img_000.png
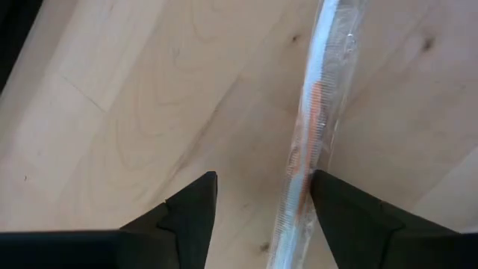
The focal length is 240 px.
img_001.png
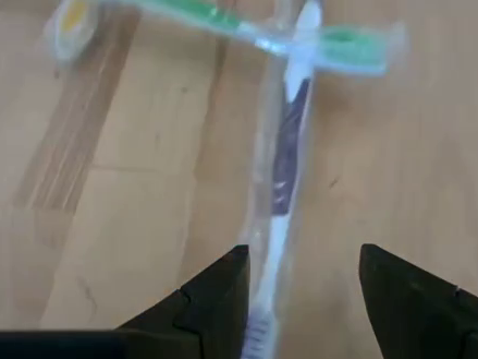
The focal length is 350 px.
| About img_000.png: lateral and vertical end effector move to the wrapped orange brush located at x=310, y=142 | right 1.6 centimeters, up 2.3 centimeters |
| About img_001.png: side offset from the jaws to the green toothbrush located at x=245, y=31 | left 2.2 centimeters |
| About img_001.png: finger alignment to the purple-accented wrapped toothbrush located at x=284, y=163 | left 0.5 centimeters, up 1.9 centimeters |
